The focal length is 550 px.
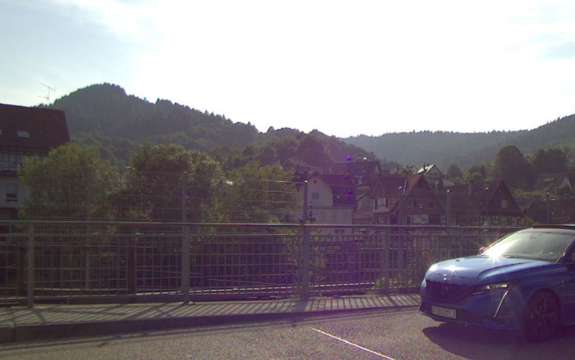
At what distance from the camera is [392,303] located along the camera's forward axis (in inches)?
367

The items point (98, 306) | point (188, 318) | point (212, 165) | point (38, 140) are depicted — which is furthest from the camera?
point (38, 140)

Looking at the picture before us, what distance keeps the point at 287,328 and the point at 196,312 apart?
4.87 ft

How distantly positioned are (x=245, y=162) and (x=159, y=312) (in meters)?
45.4

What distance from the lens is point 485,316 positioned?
8.14 metres

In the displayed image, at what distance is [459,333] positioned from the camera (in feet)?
22.8

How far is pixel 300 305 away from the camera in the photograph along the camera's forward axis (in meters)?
9.07

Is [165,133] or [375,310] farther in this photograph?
[165,133]

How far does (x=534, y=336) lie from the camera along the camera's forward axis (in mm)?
6785

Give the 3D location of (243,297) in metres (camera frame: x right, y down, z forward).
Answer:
(-0.81, 2.19, 10.69)

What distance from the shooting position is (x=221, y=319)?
7.93m

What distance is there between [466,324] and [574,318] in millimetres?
1459

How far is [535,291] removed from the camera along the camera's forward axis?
275 inches

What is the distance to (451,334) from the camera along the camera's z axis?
271 inches

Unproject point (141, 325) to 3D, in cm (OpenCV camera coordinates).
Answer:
(-191, 186, 748)

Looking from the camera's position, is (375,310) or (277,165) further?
(277,165)

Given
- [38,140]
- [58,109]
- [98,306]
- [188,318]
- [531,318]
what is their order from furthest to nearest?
1. [58,109]
2. [38,140]
3. [98,306]
4. [188,318]
5. [531,318]

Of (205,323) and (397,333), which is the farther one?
(205,323)

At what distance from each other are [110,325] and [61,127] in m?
65.1

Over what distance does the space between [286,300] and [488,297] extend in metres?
3.74

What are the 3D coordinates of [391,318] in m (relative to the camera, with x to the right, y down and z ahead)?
(1.57, 2.00, 8.12)

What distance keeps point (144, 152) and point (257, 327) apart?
44.9m

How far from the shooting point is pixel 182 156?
47665mm
